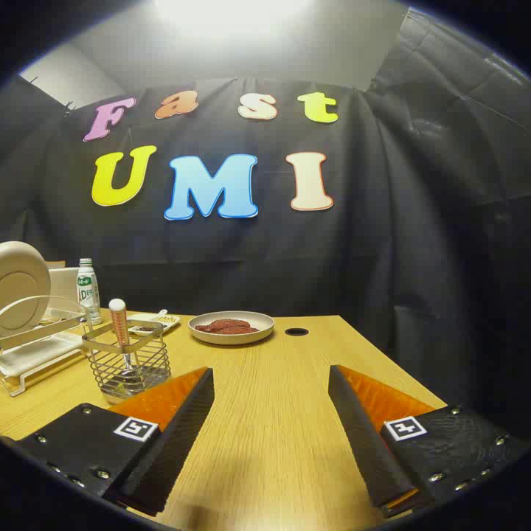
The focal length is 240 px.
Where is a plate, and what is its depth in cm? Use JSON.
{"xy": [261, 321], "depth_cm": 55.9}
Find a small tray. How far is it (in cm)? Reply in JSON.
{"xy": [169, 321], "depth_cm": 55.7}
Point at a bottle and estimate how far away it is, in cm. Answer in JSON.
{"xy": [88, 290], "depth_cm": 49.5}
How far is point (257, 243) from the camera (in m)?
0.853
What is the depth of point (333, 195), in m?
0.888
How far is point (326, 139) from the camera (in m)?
0.891
